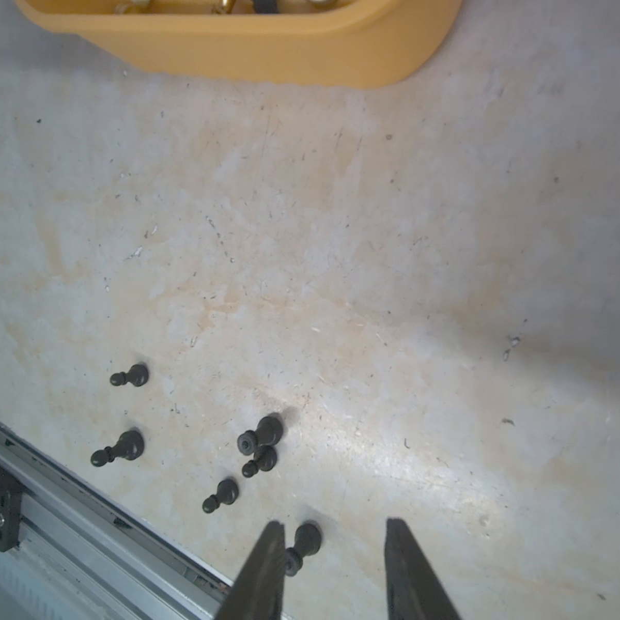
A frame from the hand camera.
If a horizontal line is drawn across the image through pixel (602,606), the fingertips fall above it.
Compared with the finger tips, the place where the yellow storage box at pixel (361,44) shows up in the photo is higher.
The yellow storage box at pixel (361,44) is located 15.4 cm from the end effector's fingertips.
